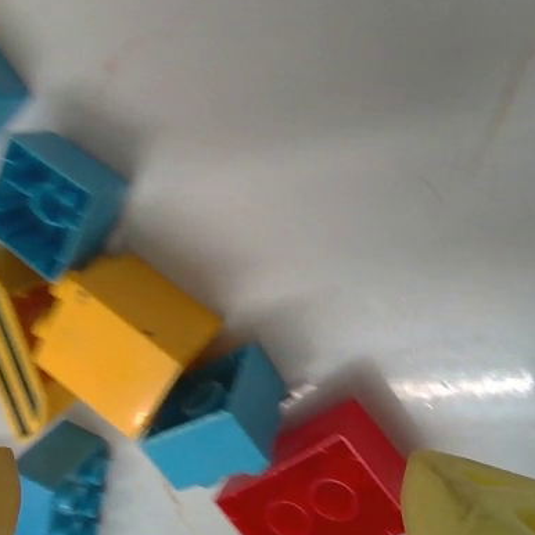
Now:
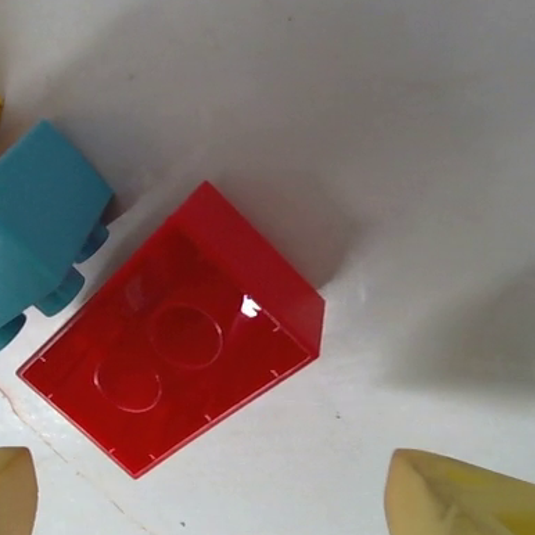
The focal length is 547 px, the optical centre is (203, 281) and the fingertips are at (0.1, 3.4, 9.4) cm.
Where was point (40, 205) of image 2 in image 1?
[257, 410]
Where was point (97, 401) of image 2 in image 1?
[266, 529]
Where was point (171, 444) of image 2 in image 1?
out of view
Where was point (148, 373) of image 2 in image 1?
[306, 519]
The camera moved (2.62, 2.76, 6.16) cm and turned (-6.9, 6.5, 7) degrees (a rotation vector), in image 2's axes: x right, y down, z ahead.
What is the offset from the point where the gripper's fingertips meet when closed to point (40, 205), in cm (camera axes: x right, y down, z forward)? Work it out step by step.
Match in image 1: (257, 410)
Lens distortion: small
Without the rotation = (257, 410) rotated by (6.9, -6.5, -7) degrees = (205, 338)
Shift in x = 205 - 40 = 165 px
Pixels from centre = 205 - 203 = 2 px
Depth = (focal length * move right - pixels from centre * move ahead) / shift = (547 * 2.62 - 2 * 6.16) / 165 = (1433.14 - 12.32) / 165 = 1420.82 / 165 = 8.6 cm
Right of the camera = (x - centre x) * depth / focal length = (40 - 203) * 8.6 / 547 = -2.6 cm
Down from the camera = (y - centre y) * depth / focal length = (205 - 281) * 8.6 / 547 = -1.2 cm
Offset = (right, down, depth) - fingertips = (-2.6, -1.2, 8.6) - (0.1, 3.4, 9.4) = (-2.7, -4.6, -0.8) cm
If I closed now, would that point be between the fingertips? no
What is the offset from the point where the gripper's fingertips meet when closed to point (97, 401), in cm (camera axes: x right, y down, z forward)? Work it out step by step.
Match in image 1: (266, 529)
Lens distortion: small
Without the rotation = (266, 529) rotated by (6.9, -6.5, -7) degrees = (227, 446)
Shift in x = 227 - 97 = 130 px
Pixels from centre = 227 - 203 = 24 px
Depth = (focal length * move right - pixels from centre * move ahead) / shift = (547 * 2.62 - 24 * 6.16) / 130 = (1433.14 - 147.84) / 130 = 1285.3 / 130 = 9.9 cm
Right of the camera = (x - centre x) * depth / focal length = (97 - 203) * 9.9 / 547 = -1.9 cm
Down from the camera = (y - centre y) * depth / focal length = (401 - 281) * 9.9 / 547 = 2.2 cm
Offset = (right, down, depth) - fingertips = (-1.9, 2.2, 9.9) - (0.1, 3.4, 9.4) = (-2.0, -1.2, 0.5) cm
If I closed now, would that point be between the fingertips? maybe
